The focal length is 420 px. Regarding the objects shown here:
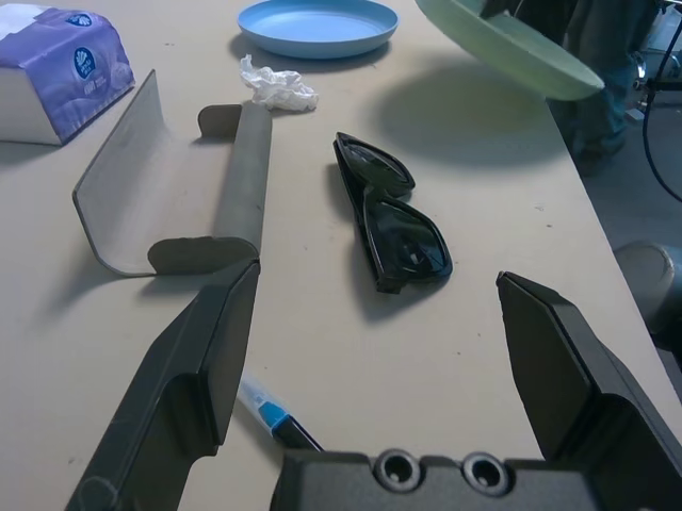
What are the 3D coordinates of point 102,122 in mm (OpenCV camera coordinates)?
(-206, -118, 366)

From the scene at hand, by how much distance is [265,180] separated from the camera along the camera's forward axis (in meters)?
0.29

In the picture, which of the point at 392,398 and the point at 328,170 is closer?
the point at 392,398

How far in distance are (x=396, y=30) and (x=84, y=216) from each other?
47.9 centimetres

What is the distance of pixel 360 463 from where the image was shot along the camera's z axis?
5.9 centimetres

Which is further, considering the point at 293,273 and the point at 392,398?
the point at 293,273

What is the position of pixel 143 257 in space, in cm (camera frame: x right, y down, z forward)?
(-11.8, 0.0, 25.5)

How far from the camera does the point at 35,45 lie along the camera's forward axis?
0.32 metres

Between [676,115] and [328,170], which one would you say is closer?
[328,170]

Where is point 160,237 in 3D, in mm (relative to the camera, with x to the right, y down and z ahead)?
(-113, -12, 266)

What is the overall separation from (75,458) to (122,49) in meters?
0.36

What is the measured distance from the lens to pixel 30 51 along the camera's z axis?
308mm

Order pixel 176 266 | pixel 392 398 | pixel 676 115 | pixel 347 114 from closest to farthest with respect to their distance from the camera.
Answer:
pixel 392 398
pixel 176 266
pixel 347 114
pixel 676 115

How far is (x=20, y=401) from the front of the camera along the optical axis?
0.19 m

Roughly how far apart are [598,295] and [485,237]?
0.07 metres

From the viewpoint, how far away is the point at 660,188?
1.54 meters

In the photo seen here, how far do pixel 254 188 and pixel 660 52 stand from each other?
2545mm

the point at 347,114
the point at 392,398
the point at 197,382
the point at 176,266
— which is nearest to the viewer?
the point at 197,382

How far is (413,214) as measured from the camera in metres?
0.27

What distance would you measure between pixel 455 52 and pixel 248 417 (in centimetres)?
47.9

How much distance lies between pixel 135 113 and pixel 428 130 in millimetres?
234

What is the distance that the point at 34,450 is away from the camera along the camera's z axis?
0.575ft

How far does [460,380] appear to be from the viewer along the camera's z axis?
20.0 centimetres
